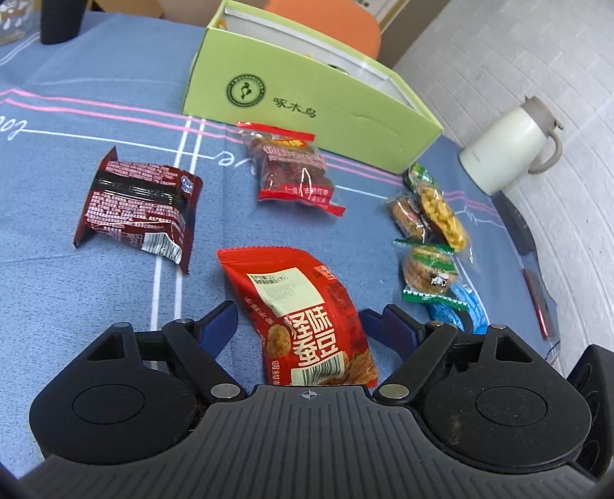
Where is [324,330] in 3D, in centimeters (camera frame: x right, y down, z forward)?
(0.6, 4.6, 14.4)

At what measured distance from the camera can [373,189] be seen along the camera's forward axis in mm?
314

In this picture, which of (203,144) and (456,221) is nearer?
(203,144)

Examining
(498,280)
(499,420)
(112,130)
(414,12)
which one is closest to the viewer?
(499,420)

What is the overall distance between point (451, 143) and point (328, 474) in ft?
2.509

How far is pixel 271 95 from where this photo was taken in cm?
23.4

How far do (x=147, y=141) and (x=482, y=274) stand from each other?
421mm

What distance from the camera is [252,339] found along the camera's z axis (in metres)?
0.158

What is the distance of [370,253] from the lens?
25.1 cm

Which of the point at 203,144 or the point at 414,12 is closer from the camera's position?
the point at 203,144

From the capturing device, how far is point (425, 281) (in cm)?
22.6

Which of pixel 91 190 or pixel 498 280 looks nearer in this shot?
pixel 91 190

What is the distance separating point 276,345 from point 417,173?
0.972 feet

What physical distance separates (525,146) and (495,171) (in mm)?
95

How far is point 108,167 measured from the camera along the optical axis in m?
0.134

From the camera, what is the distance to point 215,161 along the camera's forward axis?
218 mm

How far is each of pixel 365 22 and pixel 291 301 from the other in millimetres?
823

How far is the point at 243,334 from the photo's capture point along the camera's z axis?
0.157 metres

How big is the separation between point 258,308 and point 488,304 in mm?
314

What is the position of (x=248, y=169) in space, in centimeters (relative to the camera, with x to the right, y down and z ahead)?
(-5.4, -6.0, 23.2)

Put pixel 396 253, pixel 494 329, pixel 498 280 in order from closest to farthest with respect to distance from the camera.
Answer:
pixel 494 329, pixel 396 253, pixel 498 280

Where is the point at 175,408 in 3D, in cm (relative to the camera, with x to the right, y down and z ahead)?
(-3.1, 3.7, 5.1)

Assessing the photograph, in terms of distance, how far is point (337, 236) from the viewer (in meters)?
0.243
